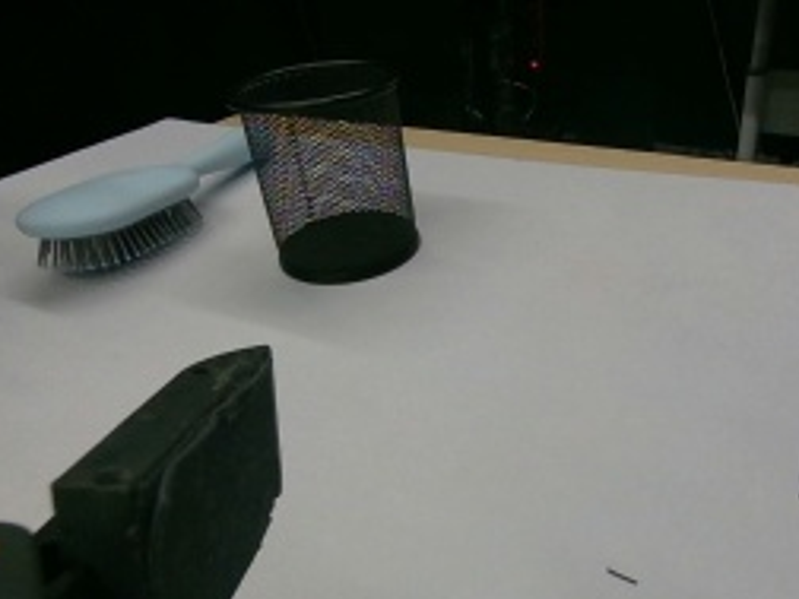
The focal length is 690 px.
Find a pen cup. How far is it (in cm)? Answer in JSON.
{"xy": [315, 109], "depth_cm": 32.3}
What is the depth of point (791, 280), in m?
0.341
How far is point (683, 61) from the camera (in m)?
1.727
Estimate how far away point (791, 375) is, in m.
0.281
